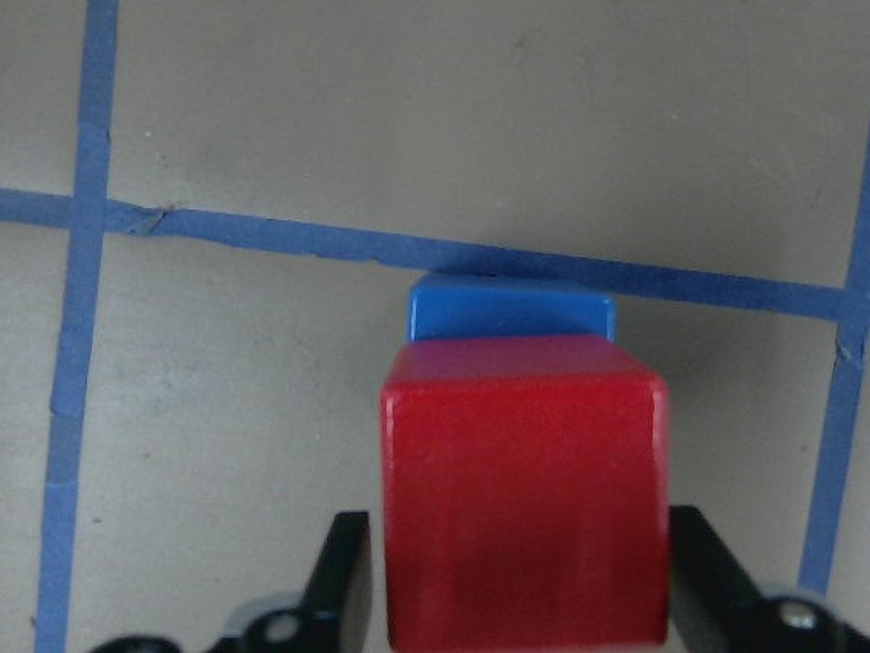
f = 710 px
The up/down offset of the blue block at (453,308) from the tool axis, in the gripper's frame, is 0.051 m up.
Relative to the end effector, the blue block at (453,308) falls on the left.
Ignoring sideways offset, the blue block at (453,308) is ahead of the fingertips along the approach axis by 0.016 m.
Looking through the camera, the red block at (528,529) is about 0.126 m away.
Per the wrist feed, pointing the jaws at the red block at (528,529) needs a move up.
